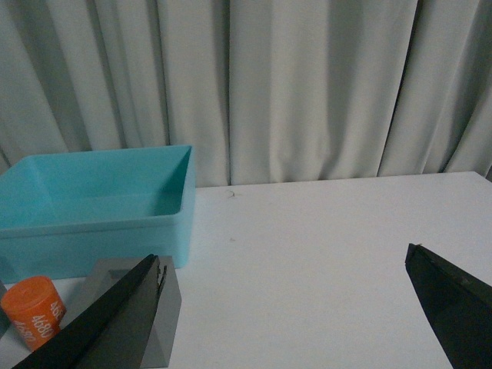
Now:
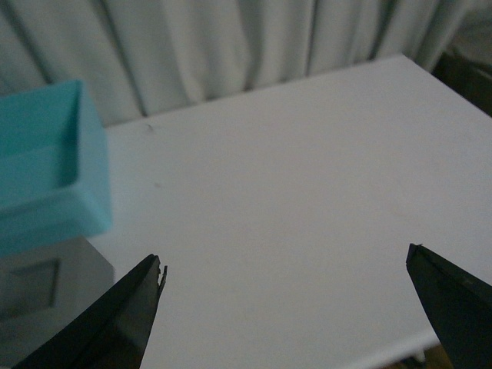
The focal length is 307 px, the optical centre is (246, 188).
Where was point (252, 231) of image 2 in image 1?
[313, 296]
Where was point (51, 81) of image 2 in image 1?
[170, 144]
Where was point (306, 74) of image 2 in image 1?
[377, 175]
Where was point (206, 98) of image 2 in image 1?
[285, 180]
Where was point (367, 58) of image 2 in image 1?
[438, 171]
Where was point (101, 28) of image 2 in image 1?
[219, 111]
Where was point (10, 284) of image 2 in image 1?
[106, 280]
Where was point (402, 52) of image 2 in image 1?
[473, 169]
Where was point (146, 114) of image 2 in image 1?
[231, 184]
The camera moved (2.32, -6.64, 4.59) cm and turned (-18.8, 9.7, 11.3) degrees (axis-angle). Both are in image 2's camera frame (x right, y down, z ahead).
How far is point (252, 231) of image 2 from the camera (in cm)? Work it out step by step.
Same point in image 1: (313, 296)
Lens distortion: small
Corrected for the turn = (313, 296) rotated by (18.8, -9.7, -11.3) degrees = (267, 181)
Disparity in y = 181 - 231 = -50 px
Pixels from centre = 181 - 188 = -7 px
Depth = (focal length * move down - pixels from centre * move ahead) / disparity = (307 * (-6.64) - (-7) * 4.59) / (-50) = (-2038.48 - (-32.13)) / (-50) = -2006.35 / (-50) = 40.1 cm
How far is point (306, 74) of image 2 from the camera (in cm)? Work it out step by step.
Same point in image 1: (377, 175)
Lens distortion: small
Corrected for the turn = (377, 175) rotated by (18.8, -9.7, -11.3) degrees = (312, 51)
Disparity in y = 51 - 74 = -23 px
Pixels from centre = 51 - 188 = -137 px
Depth = (focal length * move down - pixels from centre * move ahead) / disparity = (307 * (-6.64) - (-137) * 4.59) / (-23) = (-2038.48 - (-628.83)) / (-23) = -1409.65 / (-23) = 61.3 cm
